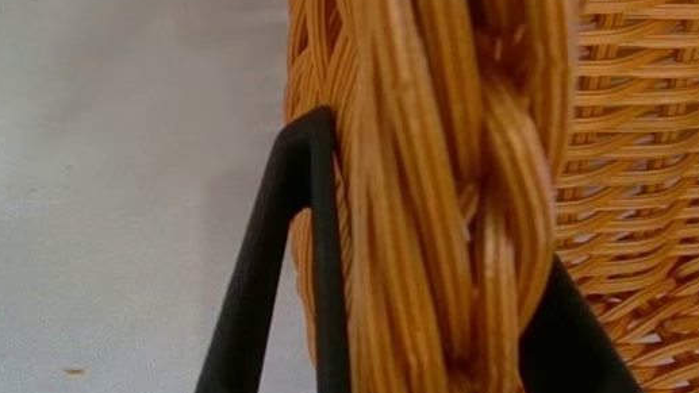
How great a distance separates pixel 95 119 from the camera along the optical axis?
0.149 meters

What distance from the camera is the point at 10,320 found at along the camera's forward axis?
6.05 inches

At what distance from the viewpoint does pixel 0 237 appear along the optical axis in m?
0.148

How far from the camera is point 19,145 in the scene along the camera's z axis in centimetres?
14.4

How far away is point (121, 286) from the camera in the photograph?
16.3cm

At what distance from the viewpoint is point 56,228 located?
0.152 meters

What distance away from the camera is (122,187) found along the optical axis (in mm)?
156

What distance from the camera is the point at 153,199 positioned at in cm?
16.0

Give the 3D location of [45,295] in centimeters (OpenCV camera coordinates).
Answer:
(-5.5, 1.8, 15.6)

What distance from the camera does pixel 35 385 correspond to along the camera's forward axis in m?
0.161
